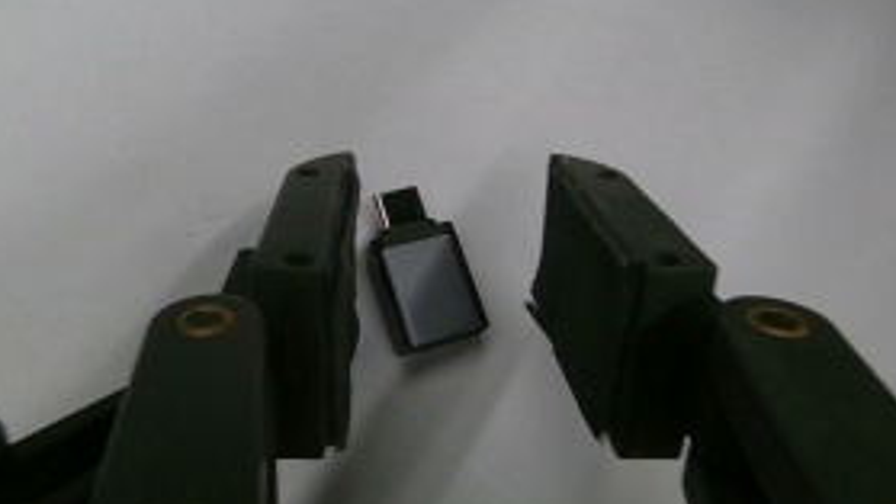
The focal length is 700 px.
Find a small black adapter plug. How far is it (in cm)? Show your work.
Position in the image: (425, 293)
Edges: (397, 190), (442, 344)
Apparent size = sqrt((442 - 397)^2 + (344 - 190)^2) = 160 px
Actual size ≈ 2.7 cm
Distance = focal length * actual size / apparent size = 700 * 2.7 / 160 = 11.8 cm
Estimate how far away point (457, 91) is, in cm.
13.4
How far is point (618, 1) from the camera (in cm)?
15.1
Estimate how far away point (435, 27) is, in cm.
13.9
